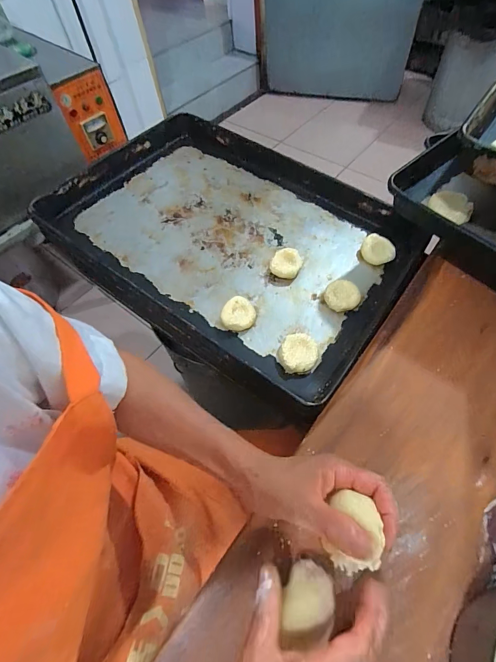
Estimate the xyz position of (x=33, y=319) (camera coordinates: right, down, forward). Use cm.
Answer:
(-16.2, -1.1, 28.0)

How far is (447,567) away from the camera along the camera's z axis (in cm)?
32.2

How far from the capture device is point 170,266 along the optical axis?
609 millimetres

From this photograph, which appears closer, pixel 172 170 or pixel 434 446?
pixel 434 446

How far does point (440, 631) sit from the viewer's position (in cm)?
30.3

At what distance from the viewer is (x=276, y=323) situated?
1.815 feet

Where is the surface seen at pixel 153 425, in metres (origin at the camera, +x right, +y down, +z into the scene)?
(-0.086, 0.085, 0.344)

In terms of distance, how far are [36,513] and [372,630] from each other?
9.52 inches

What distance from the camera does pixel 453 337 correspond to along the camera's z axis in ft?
1.420

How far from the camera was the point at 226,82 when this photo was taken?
6.987ft

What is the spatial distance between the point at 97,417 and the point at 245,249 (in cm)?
41.2

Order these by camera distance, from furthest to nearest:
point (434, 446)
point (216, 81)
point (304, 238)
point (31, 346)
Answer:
1. point (216, 81)
2. point (304, 238)
3. point (434, 446)
4. point (31, 346)

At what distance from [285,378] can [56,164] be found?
757 millimetres

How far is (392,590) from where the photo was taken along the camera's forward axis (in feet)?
1.049

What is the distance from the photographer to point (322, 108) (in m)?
2.098

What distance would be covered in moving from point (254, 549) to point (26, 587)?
181mm

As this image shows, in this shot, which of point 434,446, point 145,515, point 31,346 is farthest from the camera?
point 145,515

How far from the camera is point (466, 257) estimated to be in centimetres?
48.5

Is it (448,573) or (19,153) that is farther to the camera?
(19,153)

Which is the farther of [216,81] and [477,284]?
[216,81]

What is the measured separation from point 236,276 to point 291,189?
9.49 inches

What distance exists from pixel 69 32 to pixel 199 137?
0.937 meters

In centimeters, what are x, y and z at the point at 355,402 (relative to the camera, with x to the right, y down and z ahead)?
(12.6, 7.9, 40.7)
